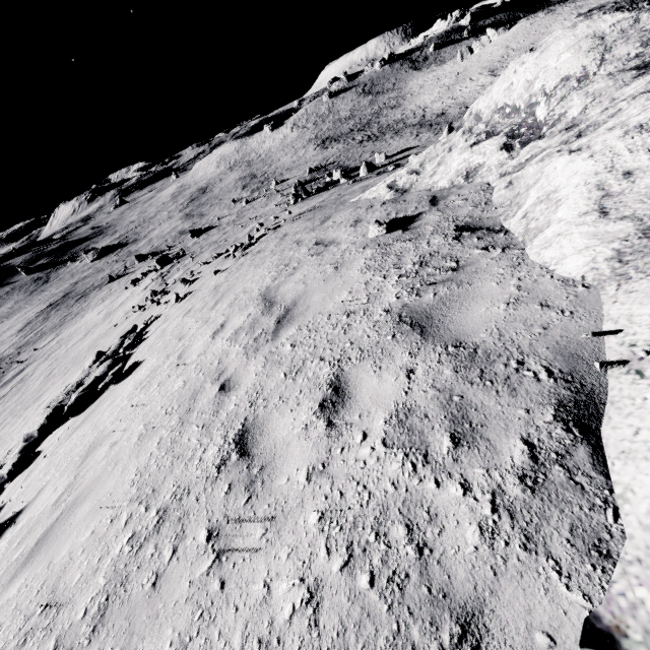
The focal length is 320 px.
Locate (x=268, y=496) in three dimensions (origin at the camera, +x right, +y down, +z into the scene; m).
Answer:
(-0.45, 1.38, 2.62)

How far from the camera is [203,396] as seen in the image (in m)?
4.61

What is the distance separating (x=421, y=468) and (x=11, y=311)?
8604 centimetres

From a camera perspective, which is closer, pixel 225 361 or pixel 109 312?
pixel 225 361

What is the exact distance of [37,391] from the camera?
20328 millimetres

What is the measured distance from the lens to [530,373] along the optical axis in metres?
2.29

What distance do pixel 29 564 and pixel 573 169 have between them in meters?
7.67

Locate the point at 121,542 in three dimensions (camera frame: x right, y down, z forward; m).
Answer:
(-1.94, 2.08, 3.10)

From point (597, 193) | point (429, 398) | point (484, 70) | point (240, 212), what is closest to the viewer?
point (429, 398)

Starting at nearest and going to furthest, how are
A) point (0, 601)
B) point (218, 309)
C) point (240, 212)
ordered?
point (0, 601) < point (218, 309) < point (240, 212)

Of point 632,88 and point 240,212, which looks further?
point 240,212

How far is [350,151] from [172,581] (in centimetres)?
6095

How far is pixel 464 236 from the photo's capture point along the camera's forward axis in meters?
4.54

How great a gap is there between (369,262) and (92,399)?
8526 millimetres

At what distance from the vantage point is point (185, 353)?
6656mm

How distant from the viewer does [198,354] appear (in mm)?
6055

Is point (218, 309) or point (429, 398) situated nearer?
point (429, 398)

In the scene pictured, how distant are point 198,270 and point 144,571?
719 inches

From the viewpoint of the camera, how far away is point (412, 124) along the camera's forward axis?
52.8m

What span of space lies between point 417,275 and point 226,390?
2.94m

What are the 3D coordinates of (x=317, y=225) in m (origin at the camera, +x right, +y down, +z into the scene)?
(-0.23, -3.04, 9.97)

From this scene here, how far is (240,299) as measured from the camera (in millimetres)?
7539

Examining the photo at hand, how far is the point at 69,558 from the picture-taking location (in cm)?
333
